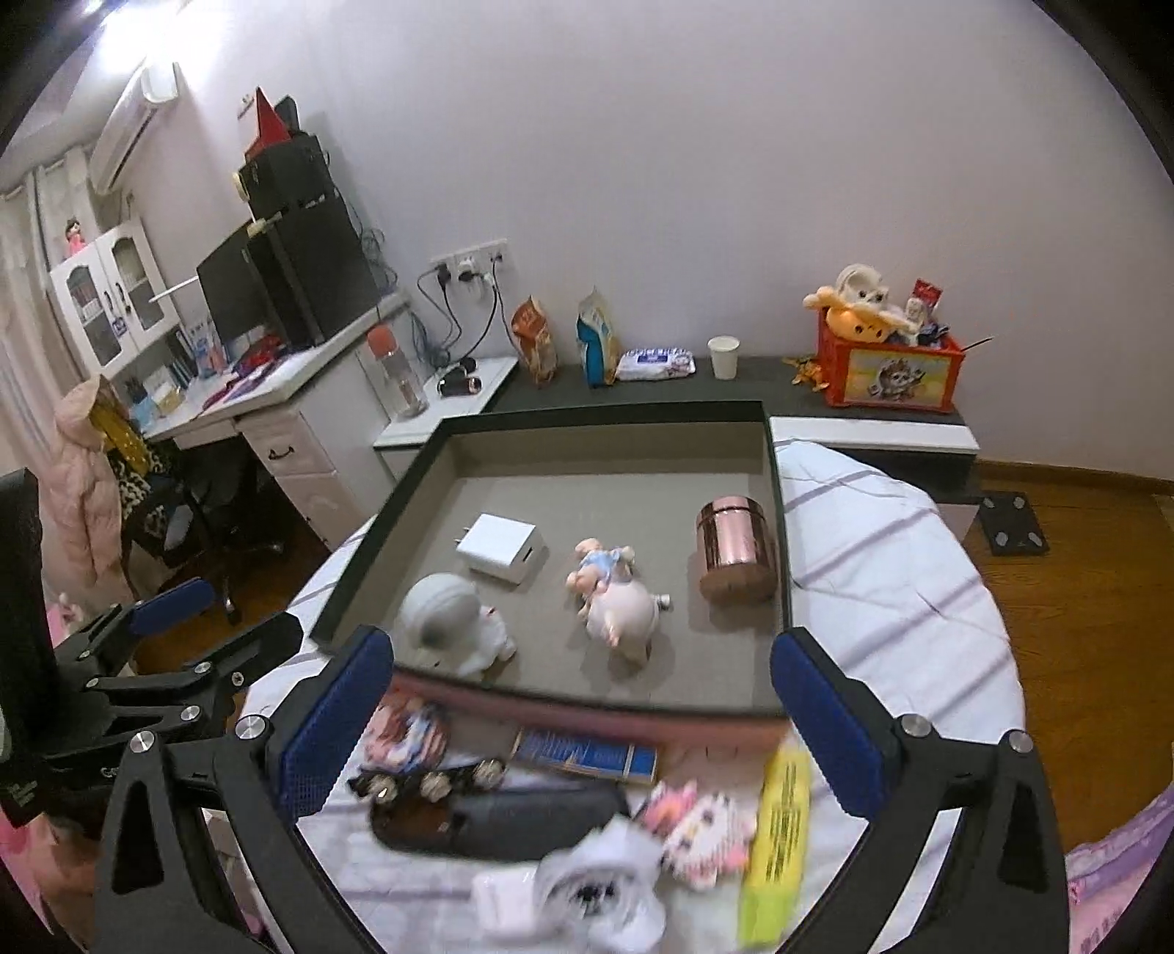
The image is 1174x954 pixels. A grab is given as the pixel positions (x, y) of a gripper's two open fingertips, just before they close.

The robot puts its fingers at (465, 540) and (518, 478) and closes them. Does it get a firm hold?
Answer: No

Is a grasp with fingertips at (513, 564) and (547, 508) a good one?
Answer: No

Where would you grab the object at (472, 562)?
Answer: [[470, 594], [531, 520]]

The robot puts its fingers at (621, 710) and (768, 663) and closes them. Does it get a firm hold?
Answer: No

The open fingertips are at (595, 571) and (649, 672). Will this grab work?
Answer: No

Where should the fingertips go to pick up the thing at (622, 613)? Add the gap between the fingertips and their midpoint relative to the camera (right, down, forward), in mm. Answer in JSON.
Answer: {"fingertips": [[572, 626], [651, 583]], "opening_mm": 55, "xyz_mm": [20, 61, 267]}

